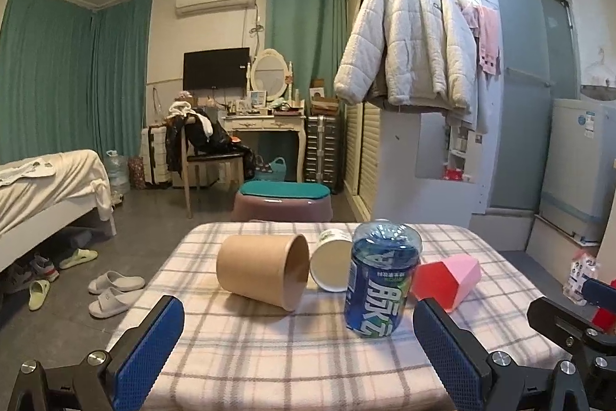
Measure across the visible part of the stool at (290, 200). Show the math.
Actual span ≈ 31.7 cm
Edge pixels: (235, 200), (330, 201)
Span in pixels = √((330 - 235)² + (201 - 200)²) = 95 px
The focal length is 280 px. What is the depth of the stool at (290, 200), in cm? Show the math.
Depth = focal length · actual span / span in pixels = 280 · 31.7 / 95 = 93.4 cm
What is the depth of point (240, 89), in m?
2.617
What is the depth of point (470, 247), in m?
0.460
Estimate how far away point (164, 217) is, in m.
1.963
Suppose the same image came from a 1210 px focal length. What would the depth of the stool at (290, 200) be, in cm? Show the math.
Depth = focal length · actual span / span in pixels = 1210 · 31.7 / 95 = 403.8 cm
